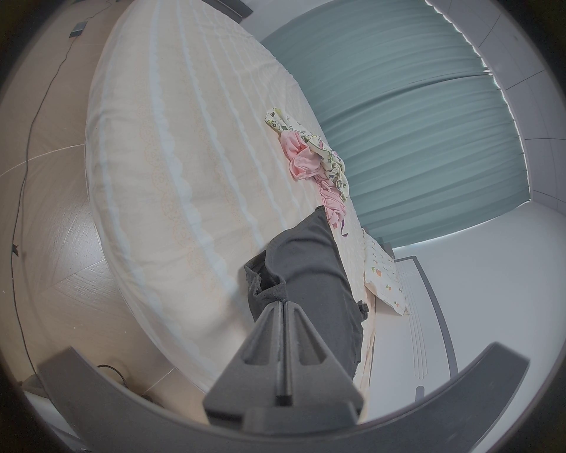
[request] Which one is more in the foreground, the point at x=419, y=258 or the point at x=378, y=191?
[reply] point at x=419, y=258
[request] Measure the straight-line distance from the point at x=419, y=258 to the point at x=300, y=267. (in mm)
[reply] 1531
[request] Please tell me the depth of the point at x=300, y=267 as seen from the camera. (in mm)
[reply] 267
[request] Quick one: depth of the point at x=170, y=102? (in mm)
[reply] 133
